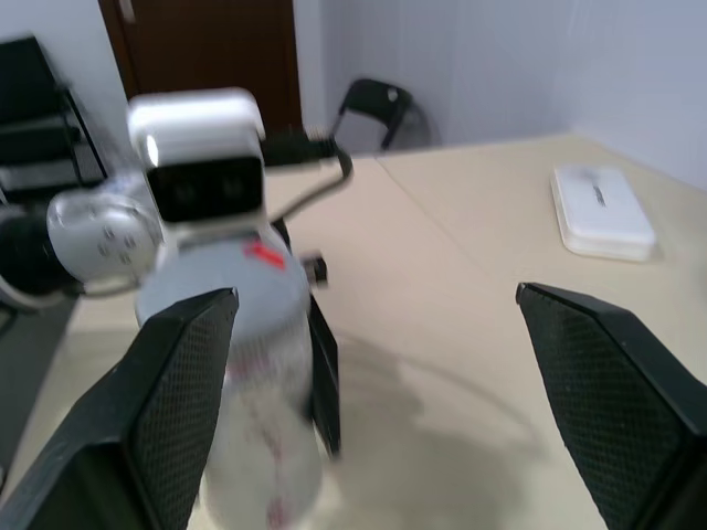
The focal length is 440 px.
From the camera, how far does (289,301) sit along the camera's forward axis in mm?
124

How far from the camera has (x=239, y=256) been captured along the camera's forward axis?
0.482 feet

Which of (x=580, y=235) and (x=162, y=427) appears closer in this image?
(x=162, y=427)

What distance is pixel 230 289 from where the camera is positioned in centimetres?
10.0

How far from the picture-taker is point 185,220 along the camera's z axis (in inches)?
6.39

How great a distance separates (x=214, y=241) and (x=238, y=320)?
0.058 meters

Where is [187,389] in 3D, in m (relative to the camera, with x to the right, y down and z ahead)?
(-0.027, 0.021, 0.072)

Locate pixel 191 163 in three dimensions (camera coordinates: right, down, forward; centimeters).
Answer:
(-5.2, -3.2, 14.4)

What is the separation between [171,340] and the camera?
0.229ft

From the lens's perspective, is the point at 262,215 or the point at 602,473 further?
the point at 262,215

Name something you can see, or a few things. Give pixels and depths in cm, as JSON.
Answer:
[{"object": "box", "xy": [603, 213], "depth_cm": 48.5}]

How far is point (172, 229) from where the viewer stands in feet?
0.540

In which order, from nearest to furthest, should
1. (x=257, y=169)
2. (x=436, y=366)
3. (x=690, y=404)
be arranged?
1. (x=690, y=404)
2. (x=257, y=169)
3. (x=436, y=366)

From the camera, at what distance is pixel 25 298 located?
0.881 ft

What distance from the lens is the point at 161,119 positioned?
0.139m

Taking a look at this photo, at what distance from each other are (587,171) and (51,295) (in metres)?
0.603

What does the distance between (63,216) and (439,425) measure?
0.881ft

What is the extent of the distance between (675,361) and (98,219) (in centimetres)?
27.2
